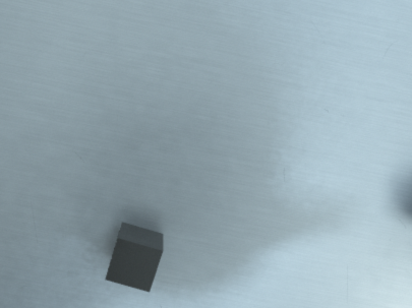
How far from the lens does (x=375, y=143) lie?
0.227 metres

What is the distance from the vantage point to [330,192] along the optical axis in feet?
0.754

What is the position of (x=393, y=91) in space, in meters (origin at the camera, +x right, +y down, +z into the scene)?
(0.089, -0.030, 0.223)

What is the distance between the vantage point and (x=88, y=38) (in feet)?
0.669

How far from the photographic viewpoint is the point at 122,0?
0.665 feet

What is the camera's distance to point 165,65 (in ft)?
0.689

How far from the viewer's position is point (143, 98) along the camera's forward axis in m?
0.212

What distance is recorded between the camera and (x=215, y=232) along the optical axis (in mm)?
228

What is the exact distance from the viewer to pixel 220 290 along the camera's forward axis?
235 mm

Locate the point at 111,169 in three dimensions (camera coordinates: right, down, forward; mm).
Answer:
(-48, 8, 217)

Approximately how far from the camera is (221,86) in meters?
0.214
